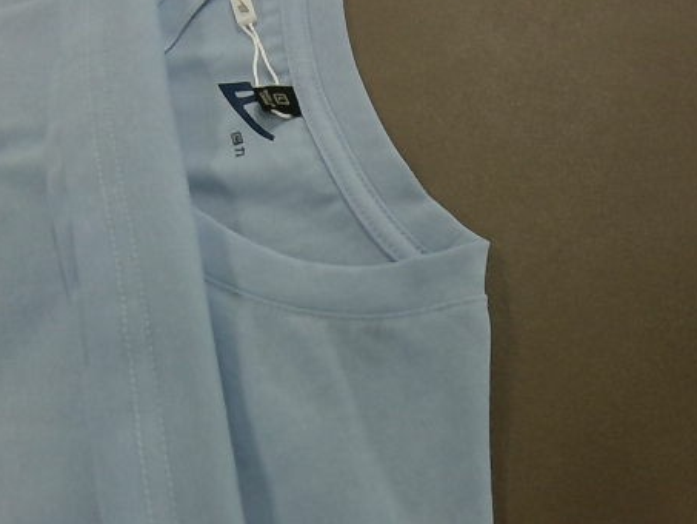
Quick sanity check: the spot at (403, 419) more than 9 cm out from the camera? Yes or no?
Yes.

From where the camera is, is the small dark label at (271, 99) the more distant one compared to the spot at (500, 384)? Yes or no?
Yes.

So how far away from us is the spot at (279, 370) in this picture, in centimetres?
22.3 cm.

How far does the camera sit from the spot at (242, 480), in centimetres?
21.1 cm.

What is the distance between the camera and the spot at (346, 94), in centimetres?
26.2 cm.

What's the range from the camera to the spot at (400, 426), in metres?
0.210 m.

